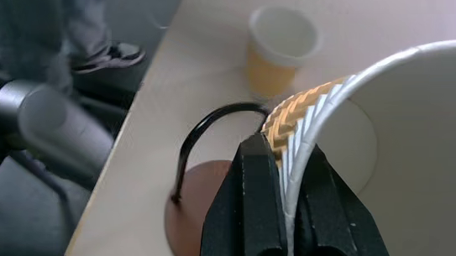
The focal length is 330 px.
<question>Tell me the width of the cup @ (271,68) in the real world. I need it in cm. No need to be exact.</question>
<answer>6</answer>
<question>How much length does the cup @ (271,68) have (cm)? No need to be exact.</question>
<answer>9</answer>
<question>Looking at this photo, what's the depth of the cup @ (271,68) (cm)? No need to be exact.</question>
<answer>33</answer>
